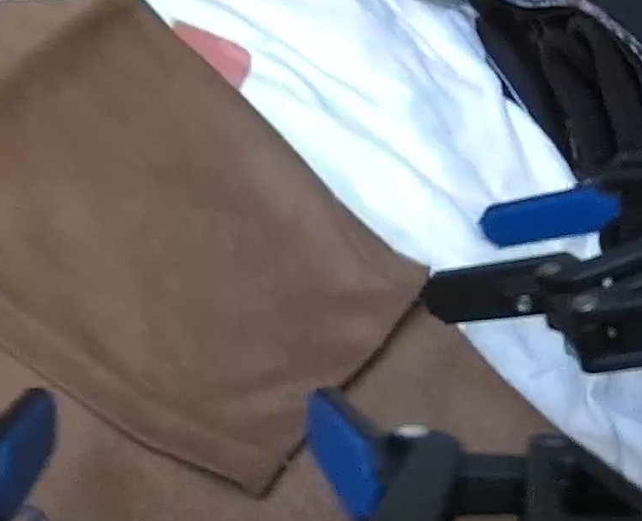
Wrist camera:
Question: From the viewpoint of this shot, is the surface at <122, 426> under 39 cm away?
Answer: yes

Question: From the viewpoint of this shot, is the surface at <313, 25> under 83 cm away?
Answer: yes

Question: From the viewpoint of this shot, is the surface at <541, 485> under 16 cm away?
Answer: yes

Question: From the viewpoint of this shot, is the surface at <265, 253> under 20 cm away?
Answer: no

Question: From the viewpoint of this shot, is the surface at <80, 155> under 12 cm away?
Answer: no

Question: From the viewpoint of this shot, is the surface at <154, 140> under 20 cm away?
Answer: no

